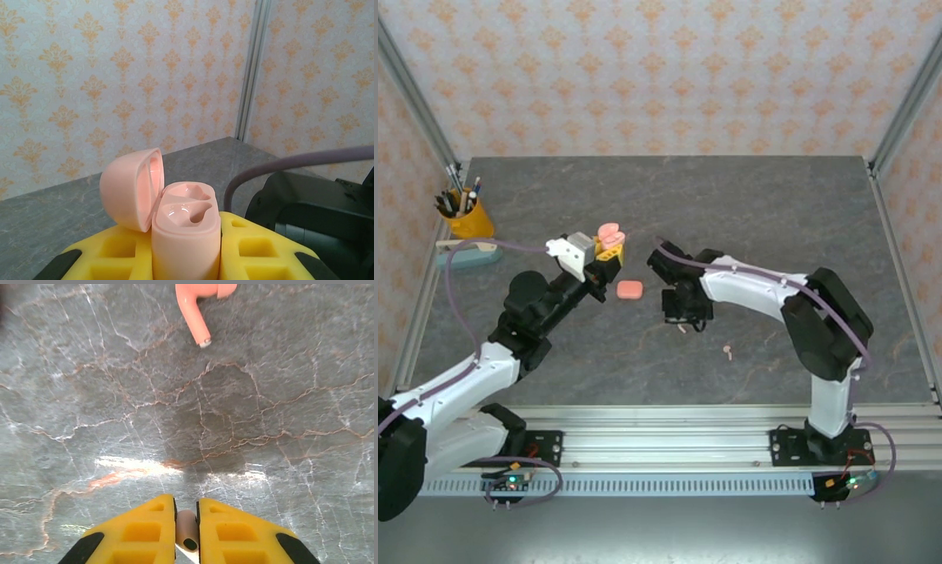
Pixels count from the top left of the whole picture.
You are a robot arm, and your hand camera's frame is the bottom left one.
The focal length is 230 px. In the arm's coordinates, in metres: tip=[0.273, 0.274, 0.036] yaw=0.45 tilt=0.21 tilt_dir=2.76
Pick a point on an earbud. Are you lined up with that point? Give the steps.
Earbud: at (187, 533)
Going straight down, the gripper lands at: (196, 480)
Offset right in the picture ≈ 0.000 m
Offset up in the picture ≈ -0.008 m
Picture right, in the arm's axes = (cos(yaw), sin(yaw)) = (cos(0.45), sin(0.45)) = (0.900, 0.435)
Picture up, in the arm's axes = (-sin(yaw), cos(yaw)) = (-0.435, 0.900)
Move = offset right × picture right + offset up × picture up = 0.000 × (0.900, 0.435) + (-0.008) × (-0.435, 0.900) = (0.003, -0.007) m
New position = tip + move = (0.273, 0.274) + (0.003, -0.007) = (0.276, 0.267) m
Distance to move = √(0.003² + (-0.007)²) = 0.008 m
Lined up (within 0.02 m)? 0.008 < 0.02, so yes
